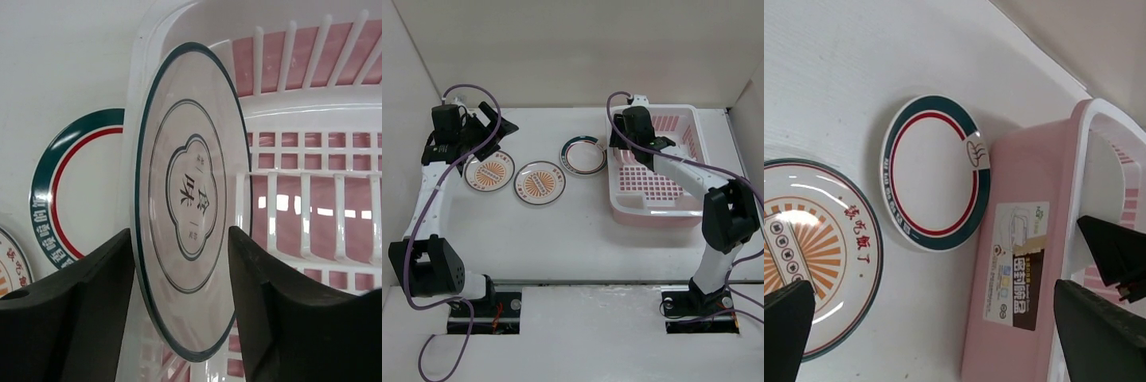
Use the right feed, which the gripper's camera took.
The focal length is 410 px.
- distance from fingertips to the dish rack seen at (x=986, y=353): 37.8 cm.
